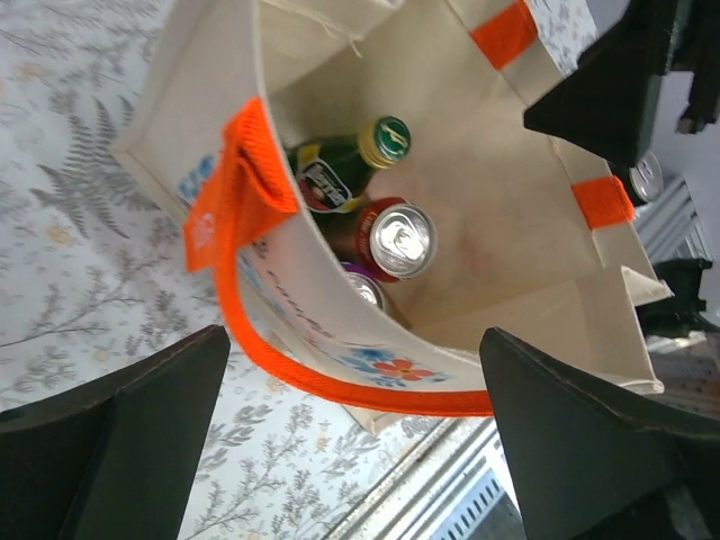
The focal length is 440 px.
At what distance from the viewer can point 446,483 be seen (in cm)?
47.7

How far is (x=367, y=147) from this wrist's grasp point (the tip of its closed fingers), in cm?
13.0

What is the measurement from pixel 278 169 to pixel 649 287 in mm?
270

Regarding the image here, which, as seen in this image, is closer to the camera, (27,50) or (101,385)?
(101,385)

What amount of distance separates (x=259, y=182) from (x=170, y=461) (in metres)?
0.088

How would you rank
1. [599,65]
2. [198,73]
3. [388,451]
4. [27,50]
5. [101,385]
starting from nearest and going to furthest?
[101,385] → [198,73] → [599,65] → [27,50] → [388,451]

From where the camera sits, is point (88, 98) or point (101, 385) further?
point (88, 98)

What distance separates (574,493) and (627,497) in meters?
0.018

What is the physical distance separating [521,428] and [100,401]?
3.72 inches

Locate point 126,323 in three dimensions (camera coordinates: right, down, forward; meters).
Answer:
(-0.186, 0.037, 0.342)

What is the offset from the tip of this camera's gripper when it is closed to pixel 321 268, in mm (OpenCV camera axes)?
(-12, -22, 14)

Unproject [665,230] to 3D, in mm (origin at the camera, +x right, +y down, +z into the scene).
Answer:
(492, -75, 704)

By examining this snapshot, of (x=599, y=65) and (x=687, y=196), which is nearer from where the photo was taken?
(x=599, y=65)

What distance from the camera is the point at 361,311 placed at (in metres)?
0.170

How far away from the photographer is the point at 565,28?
60.9 centimetres

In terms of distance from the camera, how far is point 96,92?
338 mm

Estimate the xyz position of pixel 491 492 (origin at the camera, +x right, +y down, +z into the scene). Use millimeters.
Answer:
(150, 252, 506)

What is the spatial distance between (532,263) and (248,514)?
0.324 meters

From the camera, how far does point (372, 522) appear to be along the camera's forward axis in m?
0.433

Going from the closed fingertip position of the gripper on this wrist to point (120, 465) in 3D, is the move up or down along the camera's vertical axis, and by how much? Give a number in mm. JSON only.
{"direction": "down", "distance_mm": 17}

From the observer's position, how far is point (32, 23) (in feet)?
1.054

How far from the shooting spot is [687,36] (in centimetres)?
19.8

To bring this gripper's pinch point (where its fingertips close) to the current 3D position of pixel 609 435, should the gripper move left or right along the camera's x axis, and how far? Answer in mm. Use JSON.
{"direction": "right", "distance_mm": 44}

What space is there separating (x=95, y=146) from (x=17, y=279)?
11.4 centimetres

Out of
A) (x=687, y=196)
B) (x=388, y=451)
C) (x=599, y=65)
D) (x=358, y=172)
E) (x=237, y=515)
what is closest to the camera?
(x=599, y=65)

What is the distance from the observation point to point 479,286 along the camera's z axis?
39.3cm

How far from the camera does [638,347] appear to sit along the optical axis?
25.1 cm
